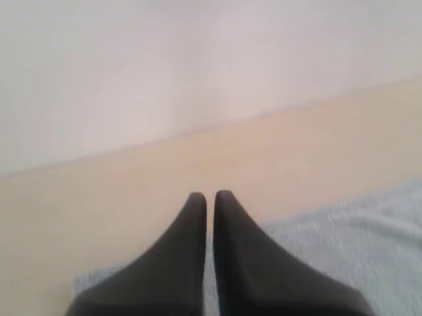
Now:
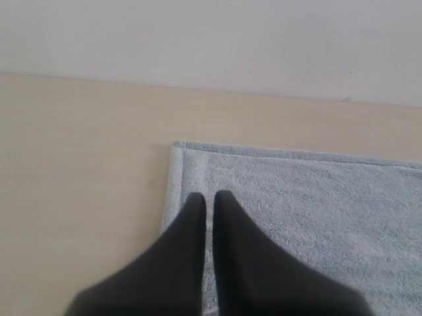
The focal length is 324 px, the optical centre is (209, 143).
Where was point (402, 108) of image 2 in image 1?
[325, 123]
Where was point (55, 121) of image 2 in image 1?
out of view
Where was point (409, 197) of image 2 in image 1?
[356, 275]
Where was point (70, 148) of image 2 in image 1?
out of view
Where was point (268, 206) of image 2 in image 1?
out of view
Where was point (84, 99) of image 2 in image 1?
out of view
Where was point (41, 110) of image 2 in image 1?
out of view
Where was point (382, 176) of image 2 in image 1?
[323, 248]
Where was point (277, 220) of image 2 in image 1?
out of view
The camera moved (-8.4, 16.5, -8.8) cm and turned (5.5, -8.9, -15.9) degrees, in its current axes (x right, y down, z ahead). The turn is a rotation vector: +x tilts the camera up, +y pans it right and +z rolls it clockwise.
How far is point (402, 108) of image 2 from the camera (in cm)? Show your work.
In image 1: (325, 123)
Lens distortion: small
Corrected for the turn = (325, 123) rotated by (-5.5, 8.9, 15.9) degrees = (382, 196)
Shift in y = 196 - 108 = 88 px
Pixels from centre = 196 - 143 = 53 px
Depth = (focal length * move down - pixels from centre * move ahead) / shift = (324 * 16.5 - 53 * (-8.8)) / 88 = (5346 - (-466.4)) / 88 = 5812.4 / 88 = 66.0 cm
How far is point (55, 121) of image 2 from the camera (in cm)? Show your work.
In image 1: out of view, so can't triangulate
Depth ~ 52.3 cm
